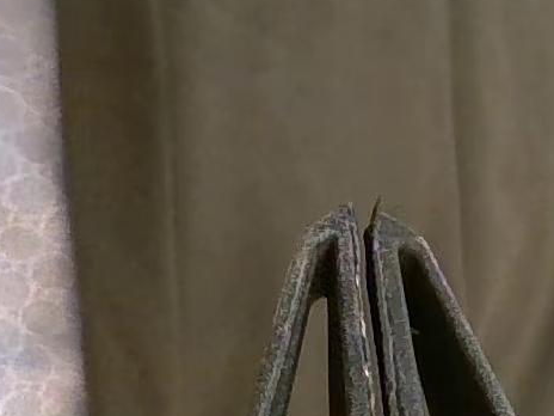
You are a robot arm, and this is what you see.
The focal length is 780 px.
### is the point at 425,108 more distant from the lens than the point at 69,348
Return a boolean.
True

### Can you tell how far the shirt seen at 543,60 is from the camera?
7.9 in.

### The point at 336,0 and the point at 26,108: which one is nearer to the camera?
The point at 26,108.

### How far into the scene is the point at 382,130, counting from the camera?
7.0 in.

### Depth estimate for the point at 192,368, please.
6.4 in.

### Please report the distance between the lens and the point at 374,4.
6.8 in.

